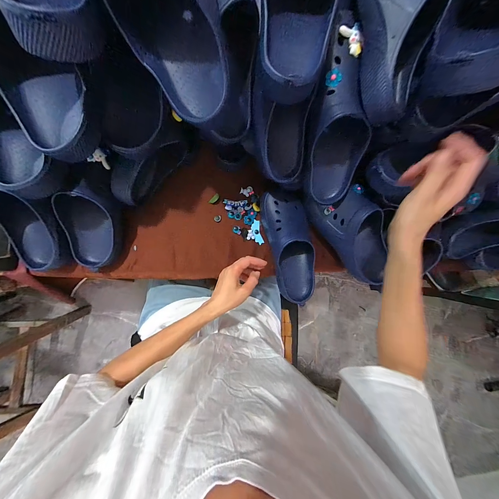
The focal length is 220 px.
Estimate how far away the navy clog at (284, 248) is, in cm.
51.2
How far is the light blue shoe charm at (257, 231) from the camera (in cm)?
54.3
